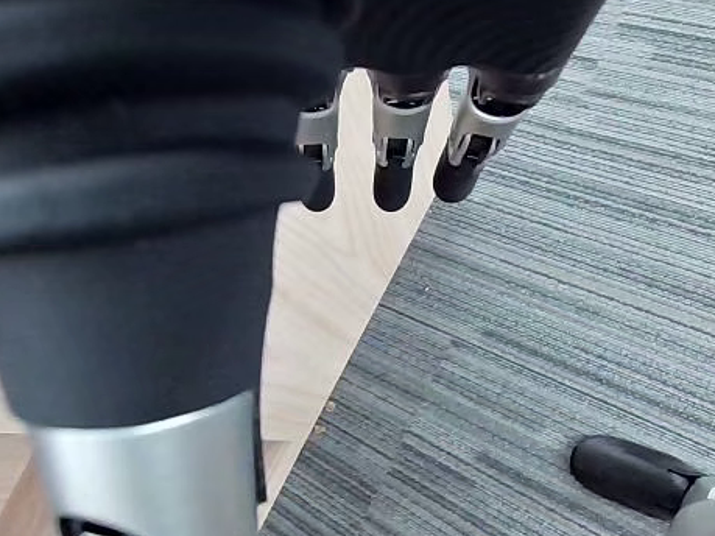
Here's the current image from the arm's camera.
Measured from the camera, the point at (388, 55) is 3 inches away.
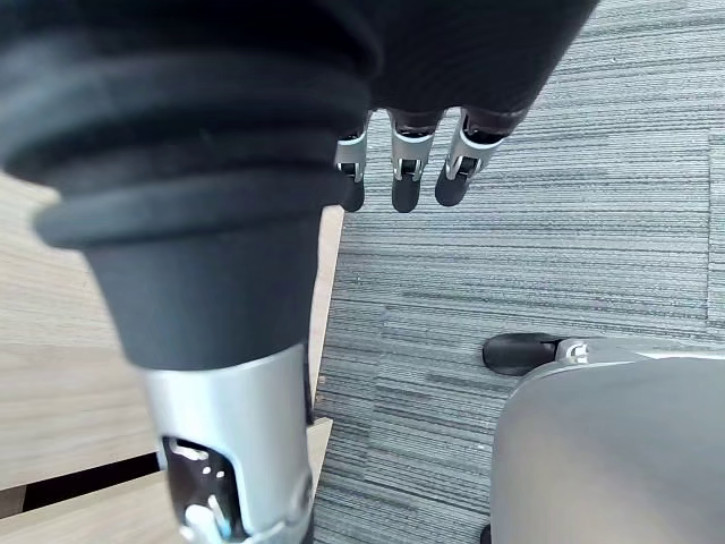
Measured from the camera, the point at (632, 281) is 20 inches away.
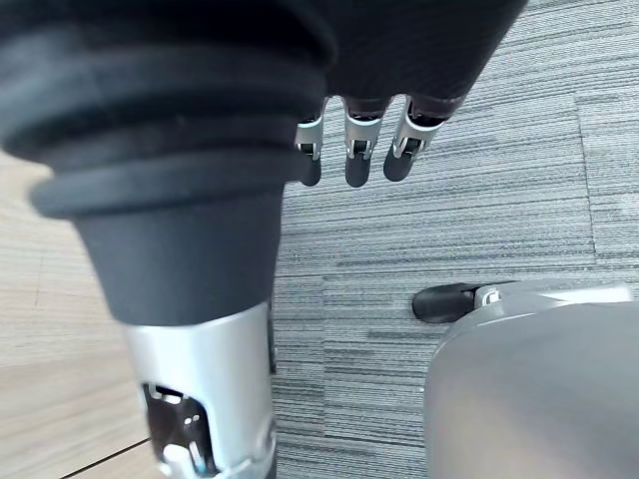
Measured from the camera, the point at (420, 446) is 20 inches away.
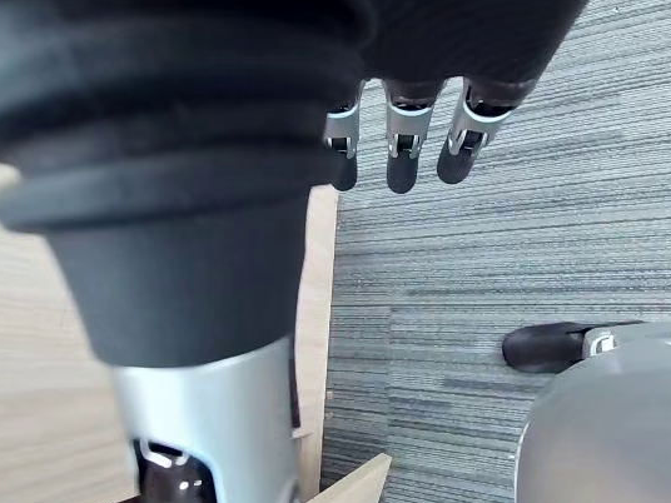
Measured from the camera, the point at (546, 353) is 19 inches away.
